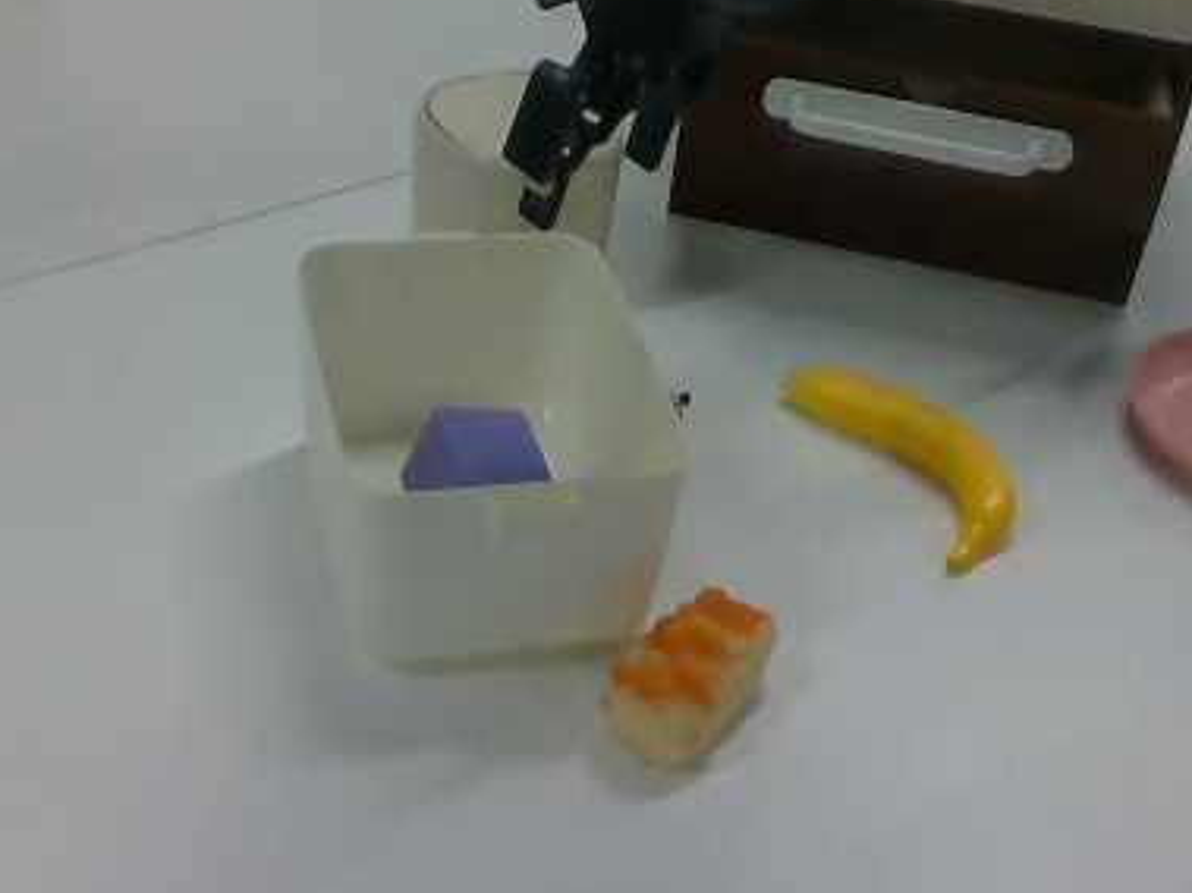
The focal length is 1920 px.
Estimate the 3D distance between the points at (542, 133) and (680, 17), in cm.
8.8
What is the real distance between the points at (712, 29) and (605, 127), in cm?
7.3
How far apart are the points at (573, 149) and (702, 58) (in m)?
0.108
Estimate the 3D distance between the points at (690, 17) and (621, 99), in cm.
6.2
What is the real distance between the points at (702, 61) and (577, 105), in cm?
12.2
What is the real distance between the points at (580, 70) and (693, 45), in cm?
5.7
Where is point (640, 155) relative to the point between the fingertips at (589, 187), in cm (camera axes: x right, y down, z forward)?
2.9, -1.9, 2.6
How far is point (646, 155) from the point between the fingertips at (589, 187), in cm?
4.4
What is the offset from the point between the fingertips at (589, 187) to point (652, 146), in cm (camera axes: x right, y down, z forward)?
3.5, -2.4, 1.7
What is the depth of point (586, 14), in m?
0.940
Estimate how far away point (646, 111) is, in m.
1.048
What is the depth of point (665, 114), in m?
1.041
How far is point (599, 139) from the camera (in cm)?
96.7
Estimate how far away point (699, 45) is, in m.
0.940
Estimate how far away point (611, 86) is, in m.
0.954
